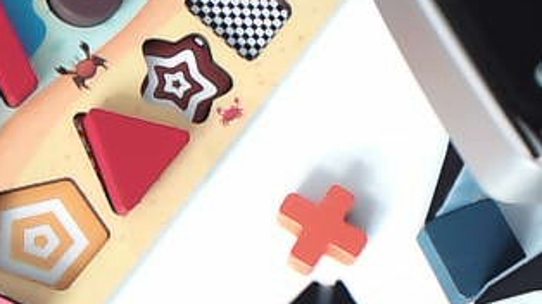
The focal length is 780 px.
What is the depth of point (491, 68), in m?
0.138
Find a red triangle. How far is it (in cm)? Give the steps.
Pixel: (133, 149)
Endpoints: (84, 116), (157, 177)
Apparent size = √((157 - 84)² + (177 - 116)²) = 95 px
Actual size ≈ 3.6 cm
Distance from the camera = focal length · actual size / apparent size = 780 · 3.6 / 95 = 29.6 cm
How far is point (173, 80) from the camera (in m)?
0.336
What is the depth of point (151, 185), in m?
0.317
